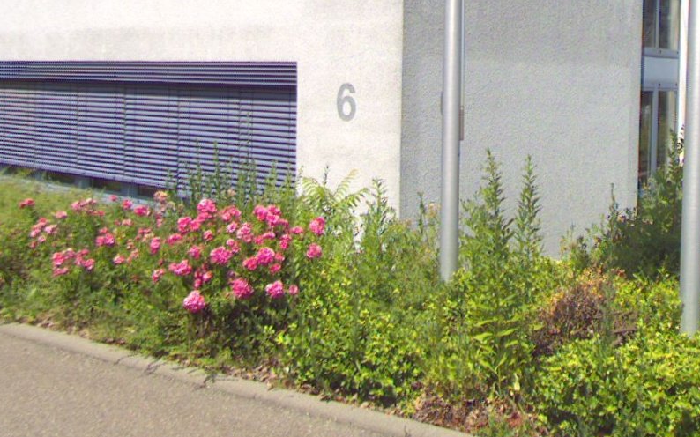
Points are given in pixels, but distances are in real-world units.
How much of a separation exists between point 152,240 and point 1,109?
9238 millimetres

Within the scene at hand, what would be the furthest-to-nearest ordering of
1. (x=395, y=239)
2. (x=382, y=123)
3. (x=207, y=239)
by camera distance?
(x=382, y=123)
(x=395, y=239)
(x=207, y=239)

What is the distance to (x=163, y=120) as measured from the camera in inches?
472

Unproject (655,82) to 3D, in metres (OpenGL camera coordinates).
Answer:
(4.93, 2.08, -13.57)

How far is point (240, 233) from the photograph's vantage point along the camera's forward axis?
203 inches

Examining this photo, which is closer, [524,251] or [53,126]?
[524,251]

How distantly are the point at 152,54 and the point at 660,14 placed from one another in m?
7.94

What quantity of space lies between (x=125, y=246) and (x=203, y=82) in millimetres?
4879

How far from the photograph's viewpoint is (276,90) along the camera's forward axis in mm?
10407

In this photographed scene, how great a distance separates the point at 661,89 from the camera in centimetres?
1479

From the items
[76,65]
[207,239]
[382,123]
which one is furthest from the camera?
[76,65]

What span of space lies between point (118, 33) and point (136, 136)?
1404 millimetres

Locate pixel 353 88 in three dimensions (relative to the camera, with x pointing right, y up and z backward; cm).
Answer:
(6, 135, -941)

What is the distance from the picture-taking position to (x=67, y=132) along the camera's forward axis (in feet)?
45.1

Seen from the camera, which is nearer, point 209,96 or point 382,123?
point 382,123

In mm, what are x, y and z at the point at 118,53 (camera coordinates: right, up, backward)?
(-3186, 2220, -12416)

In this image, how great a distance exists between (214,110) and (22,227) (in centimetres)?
413

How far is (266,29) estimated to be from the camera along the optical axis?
33.8ft

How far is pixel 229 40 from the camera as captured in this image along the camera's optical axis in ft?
35.4

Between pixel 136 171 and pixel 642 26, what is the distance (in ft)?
25.2

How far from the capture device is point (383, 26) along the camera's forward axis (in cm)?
902

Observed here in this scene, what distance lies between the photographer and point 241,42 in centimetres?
1064
